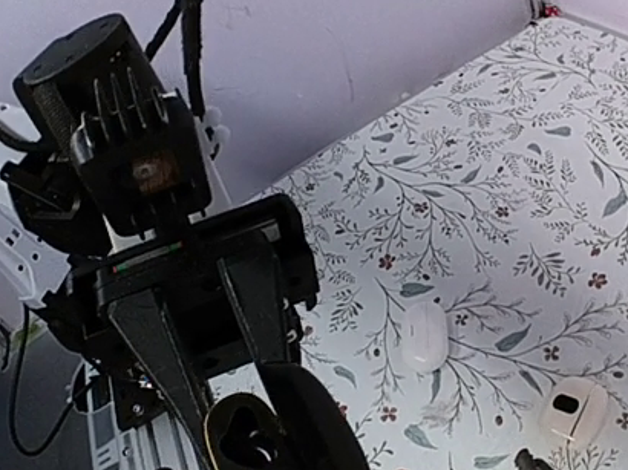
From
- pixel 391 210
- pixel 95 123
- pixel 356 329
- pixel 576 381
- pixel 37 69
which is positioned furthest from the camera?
pixel 391 210

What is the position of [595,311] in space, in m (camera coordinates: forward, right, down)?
(0.382, 0.229, 0.064)

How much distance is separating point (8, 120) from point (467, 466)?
415 millimetres

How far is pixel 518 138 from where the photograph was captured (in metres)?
0.56

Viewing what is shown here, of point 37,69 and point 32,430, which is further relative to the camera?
point 32,430

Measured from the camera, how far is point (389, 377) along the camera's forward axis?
1.411 ft

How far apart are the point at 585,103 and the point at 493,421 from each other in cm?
39.3

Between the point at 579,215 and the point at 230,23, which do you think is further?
the point at 230,23

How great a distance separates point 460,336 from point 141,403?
33.1 centimetres

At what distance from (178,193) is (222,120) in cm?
55.5

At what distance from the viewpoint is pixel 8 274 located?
43.1 cm

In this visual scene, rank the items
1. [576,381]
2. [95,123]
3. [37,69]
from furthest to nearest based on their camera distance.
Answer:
[576,381] > [37,69] > [95,123]

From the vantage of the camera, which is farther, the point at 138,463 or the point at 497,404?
the point at 138,463

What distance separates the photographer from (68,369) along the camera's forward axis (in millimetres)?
617

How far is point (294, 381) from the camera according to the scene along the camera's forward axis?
0.15m

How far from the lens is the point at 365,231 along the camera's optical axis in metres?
0.56

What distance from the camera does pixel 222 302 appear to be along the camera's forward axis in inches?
7.92

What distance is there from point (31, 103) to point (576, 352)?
406 mm

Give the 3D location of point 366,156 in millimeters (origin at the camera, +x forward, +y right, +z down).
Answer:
(649, 66, -98)

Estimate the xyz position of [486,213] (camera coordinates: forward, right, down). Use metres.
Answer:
(0.504, 0.172, -0.021)

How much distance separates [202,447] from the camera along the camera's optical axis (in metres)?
0.16

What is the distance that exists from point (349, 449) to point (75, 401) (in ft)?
1.79

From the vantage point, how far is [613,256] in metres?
0.41
